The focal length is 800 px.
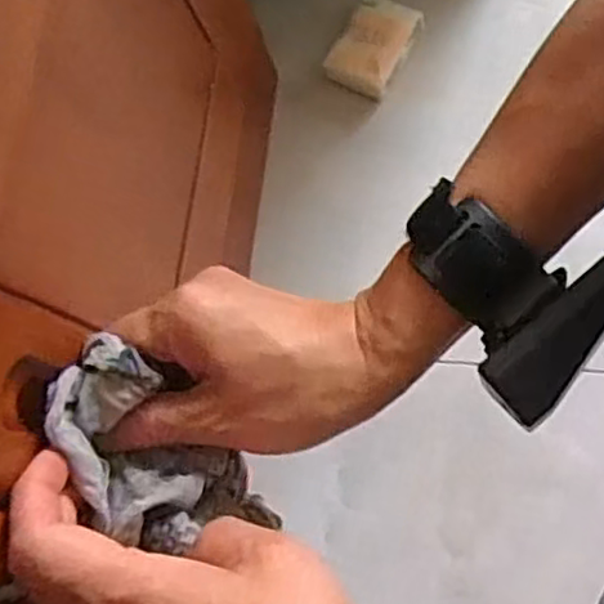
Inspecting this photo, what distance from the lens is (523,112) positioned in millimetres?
281

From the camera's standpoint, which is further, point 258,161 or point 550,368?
point 258,161

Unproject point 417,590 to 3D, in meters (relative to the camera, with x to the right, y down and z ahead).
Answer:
(0.075, 0.179, 0.525)

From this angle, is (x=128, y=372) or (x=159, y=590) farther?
(x=128, y=372)

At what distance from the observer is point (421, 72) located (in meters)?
0.591

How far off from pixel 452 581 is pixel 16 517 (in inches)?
12.68

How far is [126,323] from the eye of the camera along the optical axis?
32.5cm

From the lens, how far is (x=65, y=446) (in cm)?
31.0

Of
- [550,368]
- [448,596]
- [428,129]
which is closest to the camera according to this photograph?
[550,368]

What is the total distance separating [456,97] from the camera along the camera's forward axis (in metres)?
0.591

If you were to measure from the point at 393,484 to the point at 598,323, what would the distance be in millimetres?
278

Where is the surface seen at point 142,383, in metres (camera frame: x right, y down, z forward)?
(-0.056, 0.028, 0.311)

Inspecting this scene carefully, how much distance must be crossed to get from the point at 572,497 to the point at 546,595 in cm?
6.2

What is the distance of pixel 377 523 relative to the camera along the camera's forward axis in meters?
0.544

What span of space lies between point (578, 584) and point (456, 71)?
14.53 inches

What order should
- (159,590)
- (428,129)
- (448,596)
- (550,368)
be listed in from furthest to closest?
1. (428,129)
2. (448,596)
3. (550,368)
4. (159,590)

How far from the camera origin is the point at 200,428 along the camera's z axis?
0.314m

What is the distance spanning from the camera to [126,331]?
323mm

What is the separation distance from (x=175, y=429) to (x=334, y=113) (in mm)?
355

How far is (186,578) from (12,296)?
12.4 cm

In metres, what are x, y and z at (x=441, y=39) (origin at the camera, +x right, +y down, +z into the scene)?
(0.107, -0.203, 0.592)

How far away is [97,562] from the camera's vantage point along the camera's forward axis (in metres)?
0.272

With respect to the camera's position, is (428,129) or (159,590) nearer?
(159,590)
